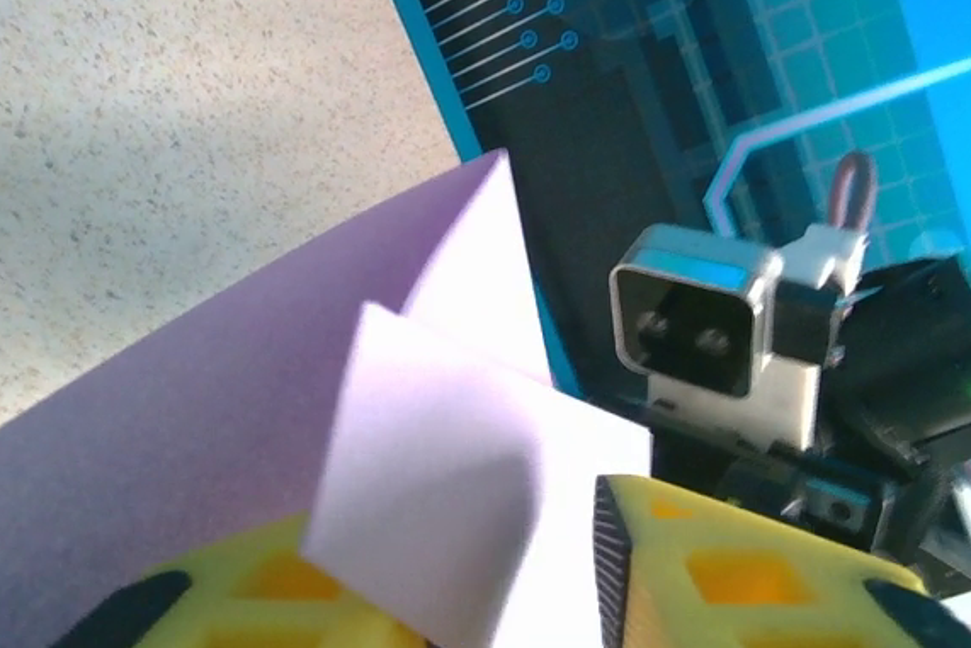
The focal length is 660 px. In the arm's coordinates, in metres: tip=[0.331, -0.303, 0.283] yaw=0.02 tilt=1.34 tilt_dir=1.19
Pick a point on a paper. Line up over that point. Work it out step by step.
Paper: at (453, 514)
Where the gripper would land: (524, 505)
Gap right in the picture ≈ -0.018 m
Gap up in the picture ≈ -0.007 m
Picture right, in the arm's axes = (cos(yaw), sin(yaw)) = (cos(0.02), sin(0.02)) = (1.000, 0.020)
Picture up, in the arm's axes = (-sin(yaw), cos(yaw)) = (-0.020, 1.000)
Move = gap right × picture right + gap up × picture up = -0.018 × (1.000, 0.020) + (-0.007) × (-0.020, 1.000) = (-0.018, -0.007) m
Target = tip + move = (0.331, -0.303) + (-0.018, -0.007) = (0.313, -0.310) m
Distance to move = √((-0.018)² + (-0.007)²) = 0.019 m
Lined up before the move (within 0.02 m)? 0.019 < 0.02, so yes
